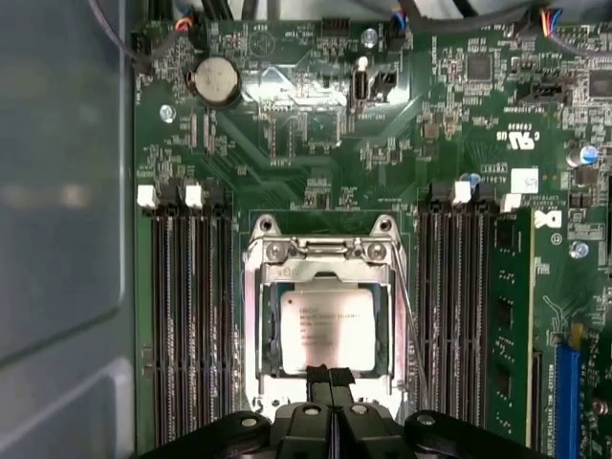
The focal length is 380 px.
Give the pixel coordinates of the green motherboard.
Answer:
[316,143]

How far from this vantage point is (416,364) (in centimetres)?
17.9

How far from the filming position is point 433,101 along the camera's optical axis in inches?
6.98

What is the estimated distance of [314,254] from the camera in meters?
0.17

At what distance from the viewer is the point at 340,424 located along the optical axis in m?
0.11

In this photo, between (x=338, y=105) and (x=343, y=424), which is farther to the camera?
(x=338, y=105)

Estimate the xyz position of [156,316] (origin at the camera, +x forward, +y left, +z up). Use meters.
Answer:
(0.177, 0.070, -0.038)

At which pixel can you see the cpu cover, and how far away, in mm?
(260, 326), 177 mm

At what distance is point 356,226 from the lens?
178 mm

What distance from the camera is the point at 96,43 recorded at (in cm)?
15.0

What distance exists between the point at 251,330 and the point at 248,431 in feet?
0.26

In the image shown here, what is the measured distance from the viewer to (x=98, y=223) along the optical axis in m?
0.15

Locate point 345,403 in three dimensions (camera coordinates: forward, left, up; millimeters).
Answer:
(120, -13, -53)

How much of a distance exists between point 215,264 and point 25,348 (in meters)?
0.08

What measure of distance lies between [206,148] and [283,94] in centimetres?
4.5

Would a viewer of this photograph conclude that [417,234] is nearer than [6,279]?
No

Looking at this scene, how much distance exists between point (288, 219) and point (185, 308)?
6.4 cm

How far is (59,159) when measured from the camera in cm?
12.8
